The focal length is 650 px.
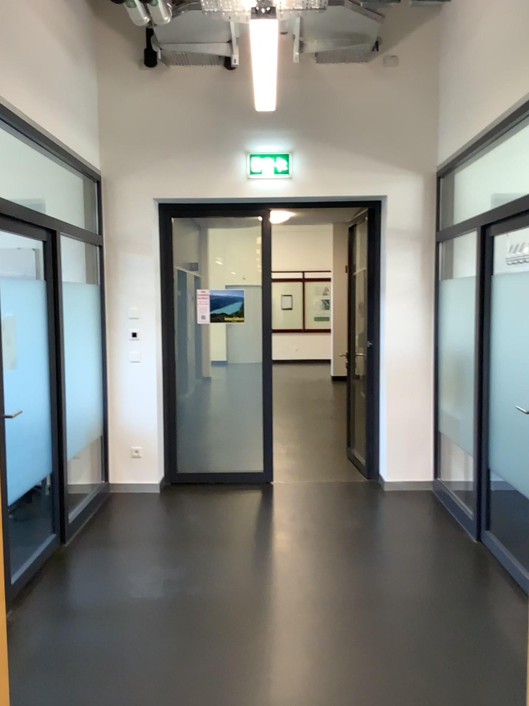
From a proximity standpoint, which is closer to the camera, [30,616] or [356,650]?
[356,650]

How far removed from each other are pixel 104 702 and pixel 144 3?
3.68 metres

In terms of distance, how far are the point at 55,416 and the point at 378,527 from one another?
2293mm

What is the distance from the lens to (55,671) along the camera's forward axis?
286 cm

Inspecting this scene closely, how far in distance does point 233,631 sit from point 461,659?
1.05m

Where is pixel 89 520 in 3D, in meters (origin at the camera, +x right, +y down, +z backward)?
(-1.27, 1.22, -4.76)

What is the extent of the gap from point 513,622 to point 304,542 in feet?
4.73

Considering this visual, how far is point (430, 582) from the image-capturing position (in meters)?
3.66

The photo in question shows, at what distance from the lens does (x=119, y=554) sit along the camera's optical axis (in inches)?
163

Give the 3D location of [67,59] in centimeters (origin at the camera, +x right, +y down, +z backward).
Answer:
(-136, -203, -449)

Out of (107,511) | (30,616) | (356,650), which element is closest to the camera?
(356,650)

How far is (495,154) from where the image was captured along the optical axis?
12.8 ft

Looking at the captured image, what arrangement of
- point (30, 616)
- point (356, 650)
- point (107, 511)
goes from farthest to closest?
point (107, 511) → point (30, 616) → point (356, 650)

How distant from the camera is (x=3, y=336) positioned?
3629 mm

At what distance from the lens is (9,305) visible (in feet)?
12.3

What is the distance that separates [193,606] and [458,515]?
2134mm

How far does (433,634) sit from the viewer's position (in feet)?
10.2

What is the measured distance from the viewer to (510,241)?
3.82 meters

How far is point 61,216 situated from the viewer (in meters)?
4.24

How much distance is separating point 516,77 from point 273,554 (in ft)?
10.2

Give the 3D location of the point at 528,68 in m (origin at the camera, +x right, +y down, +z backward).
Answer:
(1.38, -1.48, -3.36)

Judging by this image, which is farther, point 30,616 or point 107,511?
point 107,511
